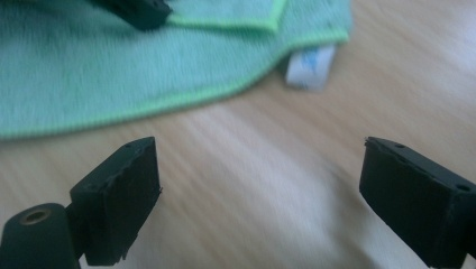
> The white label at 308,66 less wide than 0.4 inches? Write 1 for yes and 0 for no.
0
